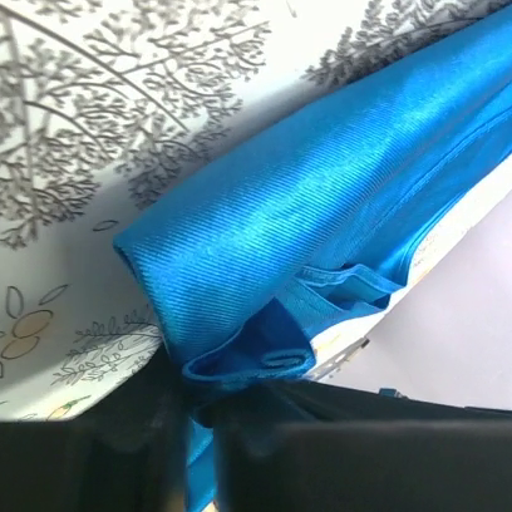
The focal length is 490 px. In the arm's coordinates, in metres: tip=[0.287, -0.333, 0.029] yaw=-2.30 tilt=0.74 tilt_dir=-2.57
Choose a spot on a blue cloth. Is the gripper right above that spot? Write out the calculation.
Blue cloth: pixel (290, 239)
Where the gripper would land: (174, 310)
Offset right in the picture ≈ 0.012 m
Offset up in the picture ≈ 0.057 m
Picture right, in the arm's axes = (cos(yaw), sin(yaw)) = (cos(-2.30), sin(-2.30)) = (-0.666, -0.746)
Picture up, in the arm's axes = (-sin(yaw), cos(yaw)) = (0.746, -0.666)
Move = offset right × picture right + offset up × picture up = 0.012 × (-0.666, -0.746) + 0.057 × (0.746, -0.666) = (0.035, -0.047) m
Goal = tip + move = (0.287, -0.333) + (0.035, -0.047) = (0.322, -0.380) m
Distance to move = √(0.035² + (-0.047)²) = 0.059 m
Lined up (within 0.02 m)? 0.059 ≥ 0.02, so no
